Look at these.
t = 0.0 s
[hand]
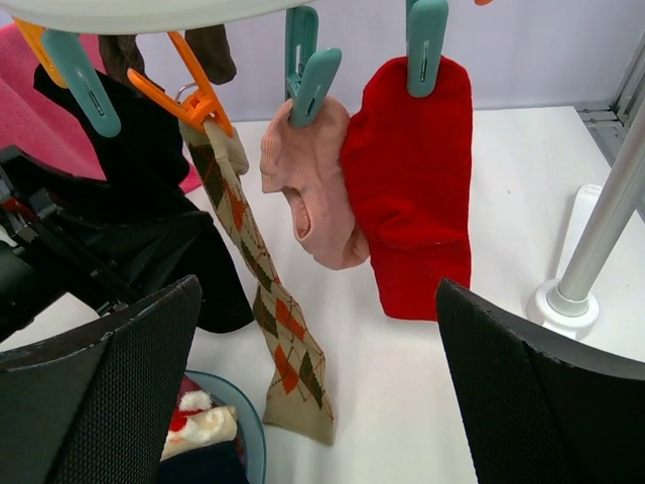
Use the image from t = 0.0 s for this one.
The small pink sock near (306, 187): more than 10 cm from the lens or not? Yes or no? Yes
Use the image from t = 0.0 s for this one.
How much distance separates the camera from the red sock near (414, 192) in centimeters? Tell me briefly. Around 25.5 cm.
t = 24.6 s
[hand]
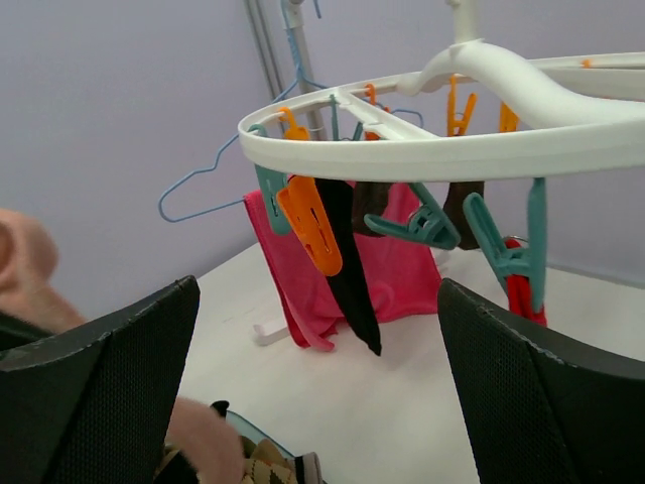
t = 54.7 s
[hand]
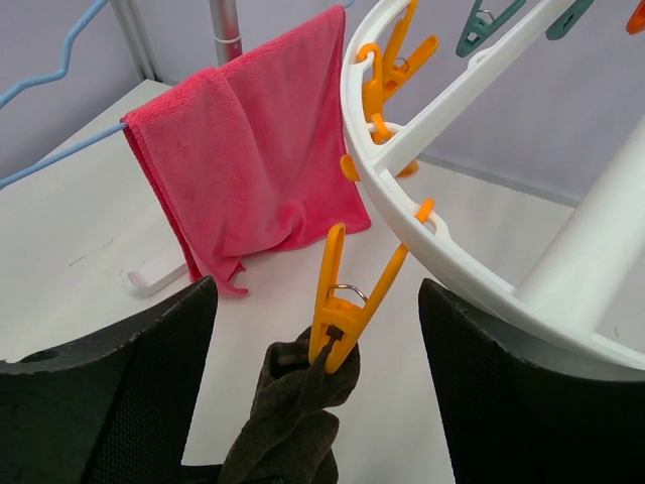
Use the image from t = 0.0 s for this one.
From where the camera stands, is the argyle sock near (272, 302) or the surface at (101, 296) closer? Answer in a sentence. The surface at (101, 296) is in front.
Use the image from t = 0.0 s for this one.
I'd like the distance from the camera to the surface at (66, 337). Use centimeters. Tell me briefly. 8.9 cm, roughly.
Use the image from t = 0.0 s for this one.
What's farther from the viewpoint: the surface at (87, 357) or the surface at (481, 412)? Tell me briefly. Probably the surface at (481, 412).
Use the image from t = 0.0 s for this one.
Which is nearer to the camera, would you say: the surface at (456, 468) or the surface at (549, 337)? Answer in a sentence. The surface at (549, 337) is the nearer one.
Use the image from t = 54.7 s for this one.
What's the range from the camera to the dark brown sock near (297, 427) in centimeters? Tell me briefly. 17.1 cm or so.
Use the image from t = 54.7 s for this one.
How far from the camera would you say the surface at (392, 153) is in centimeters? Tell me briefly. Maybe 13.1 cm.
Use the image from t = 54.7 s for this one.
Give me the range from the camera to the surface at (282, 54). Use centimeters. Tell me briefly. Somewhere near 35.1 cm.
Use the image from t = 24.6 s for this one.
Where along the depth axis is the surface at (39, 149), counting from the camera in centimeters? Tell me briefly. Looks like 65.8 cm.
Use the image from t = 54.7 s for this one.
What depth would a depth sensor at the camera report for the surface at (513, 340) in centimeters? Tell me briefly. About 8.9 cm from the camera.
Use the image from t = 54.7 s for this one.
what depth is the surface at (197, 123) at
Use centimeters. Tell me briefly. Close to 30.3 cm.
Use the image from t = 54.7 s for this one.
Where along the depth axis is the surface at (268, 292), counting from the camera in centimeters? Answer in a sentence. It's roughly 48.2 cm from the lens.
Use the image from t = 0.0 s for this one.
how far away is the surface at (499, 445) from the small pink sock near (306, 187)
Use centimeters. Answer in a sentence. I get 16.6 cm.
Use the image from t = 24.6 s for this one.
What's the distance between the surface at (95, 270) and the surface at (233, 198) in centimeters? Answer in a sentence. My estimate is 32.3 cm.
